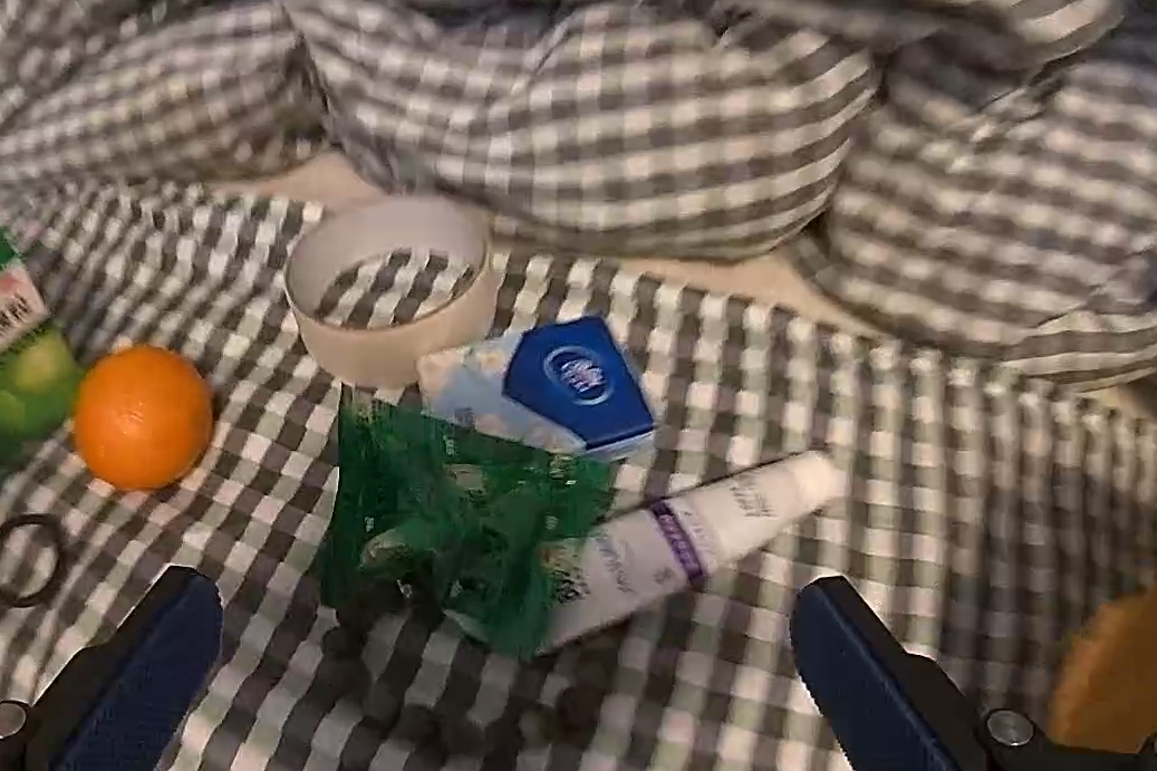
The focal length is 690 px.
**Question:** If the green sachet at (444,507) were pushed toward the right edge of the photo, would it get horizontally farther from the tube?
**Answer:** no

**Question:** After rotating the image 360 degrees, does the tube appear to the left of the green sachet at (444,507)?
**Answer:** no

